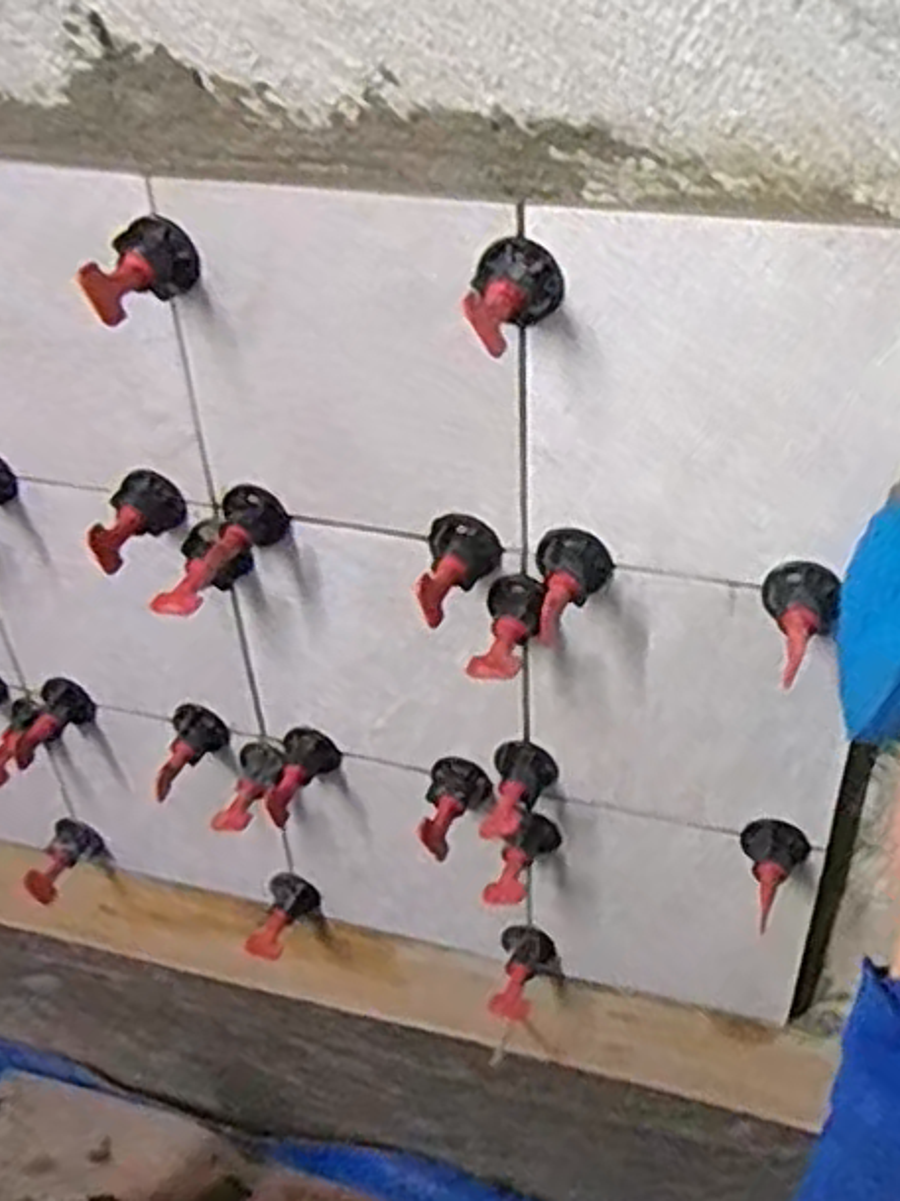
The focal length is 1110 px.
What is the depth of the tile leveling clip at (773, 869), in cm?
52.2
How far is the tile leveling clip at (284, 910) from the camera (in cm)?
66.9
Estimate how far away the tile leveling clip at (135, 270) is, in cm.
42.3
